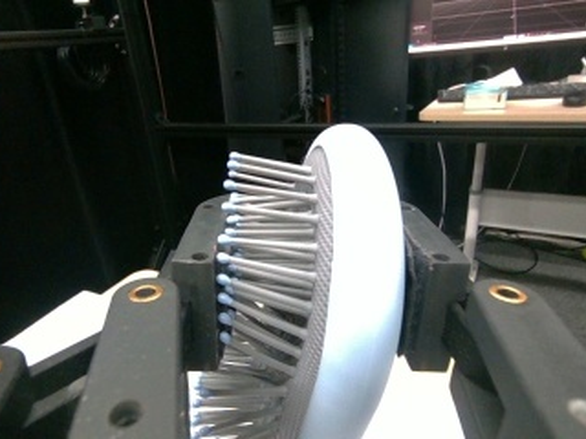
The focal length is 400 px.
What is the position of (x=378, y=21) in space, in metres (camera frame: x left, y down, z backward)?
(-0.299, -0.704, -1.422)

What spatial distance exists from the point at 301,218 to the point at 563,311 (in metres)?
1.70

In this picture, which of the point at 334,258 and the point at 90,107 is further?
the point at 90,107

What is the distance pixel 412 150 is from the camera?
1.59m

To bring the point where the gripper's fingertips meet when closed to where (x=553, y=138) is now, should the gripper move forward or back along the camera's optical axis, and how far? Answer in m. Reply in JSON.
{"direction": "forward", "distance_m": 0.723}

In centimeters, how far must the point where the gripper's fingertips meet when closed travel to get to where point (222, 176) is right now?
128.3

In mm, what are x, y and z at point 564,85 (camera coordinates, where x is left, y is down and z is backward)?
(-795, -395, -1203)

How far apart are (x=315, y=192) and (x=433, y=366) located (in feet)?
0.16

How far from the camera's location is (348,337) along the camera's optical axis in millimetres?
75

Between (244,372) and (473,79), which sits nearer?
(244,372)

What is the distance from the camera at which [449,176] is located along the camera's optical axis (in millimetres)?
1536

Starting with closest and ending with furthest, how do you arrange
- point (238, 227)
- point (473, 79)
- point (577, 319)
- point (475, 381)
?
point (475, 381), point (238, 227), point (577, 319), point (473, 79)

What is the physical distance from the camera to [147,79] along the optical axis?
1.29 metres

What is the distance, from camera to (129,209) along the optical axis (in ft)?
4.69

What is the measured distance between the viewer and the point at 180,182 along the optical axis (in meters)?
1.46

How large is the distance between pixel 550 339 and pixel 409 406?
0.31 m

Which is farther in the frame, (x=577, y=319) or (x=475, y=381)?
(x=577, y=319)

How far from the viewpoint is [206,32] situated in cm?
120.5

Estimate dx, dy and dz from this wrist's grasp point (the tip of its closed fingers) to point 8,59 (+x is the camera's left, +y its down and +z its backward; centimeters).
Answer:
(76.2, -43.6, -89.8)

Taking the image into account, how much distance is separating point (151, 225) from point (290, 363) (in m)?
1.54

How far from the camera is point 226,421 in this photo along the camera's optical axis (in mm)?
91

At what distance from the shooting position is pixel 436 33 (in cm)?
132.1

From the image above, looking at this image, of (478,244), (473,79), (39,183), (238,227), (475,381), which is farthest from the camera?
(478,244)

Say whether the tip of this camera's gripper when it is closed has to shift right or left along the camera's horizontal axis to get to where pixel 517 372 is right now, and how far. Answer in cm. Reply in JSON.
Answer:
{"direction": "right", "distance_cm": 2.9}

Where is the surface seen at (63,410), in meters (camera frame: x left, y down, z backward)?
(0.038, 0.031, -0.063)

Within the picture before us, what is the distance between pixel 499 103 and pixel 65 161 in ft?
4.10

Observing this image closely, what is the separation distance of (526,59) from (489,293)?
1650 mm
